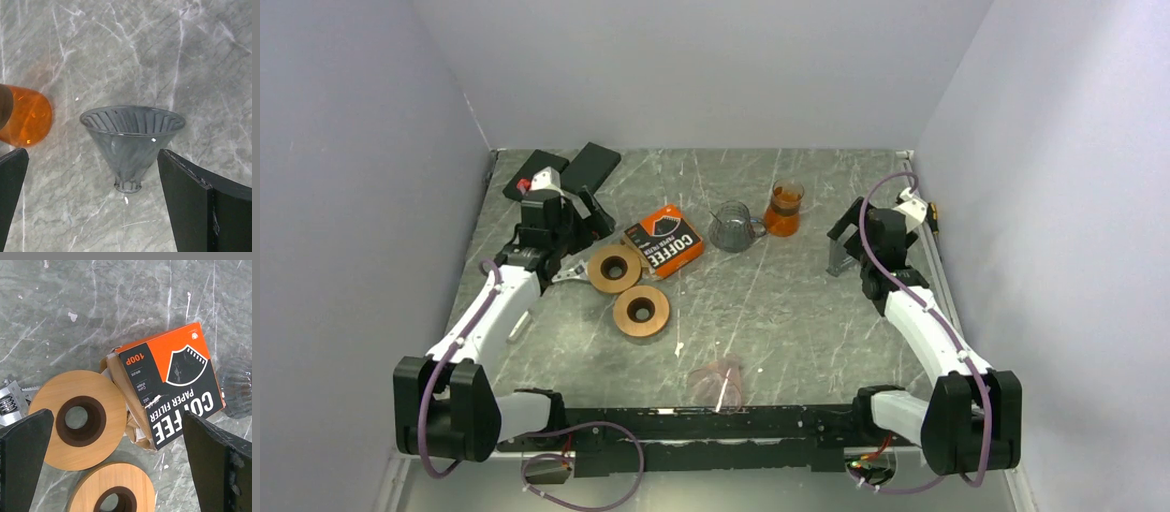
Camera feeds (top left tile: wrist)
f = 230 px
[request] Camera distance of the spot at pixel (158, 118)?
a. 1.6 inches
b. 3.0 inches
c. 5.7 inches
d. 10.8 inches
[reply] d
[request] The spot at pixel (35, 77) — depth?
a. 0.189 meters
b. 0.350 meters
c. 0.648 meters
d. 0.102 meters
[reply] b
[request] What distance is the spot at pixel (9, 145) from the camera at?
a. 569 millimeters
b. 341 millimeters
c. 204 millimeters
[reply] b
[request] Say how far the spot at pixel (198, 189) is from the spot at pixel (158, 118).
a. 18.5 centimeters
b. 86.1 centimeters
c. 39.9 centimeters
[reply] a
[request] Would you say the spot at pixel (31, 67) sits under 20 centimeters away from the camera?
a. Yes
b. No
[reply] b
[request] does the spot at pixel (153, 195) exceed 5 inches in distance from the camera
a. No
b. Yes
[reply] b
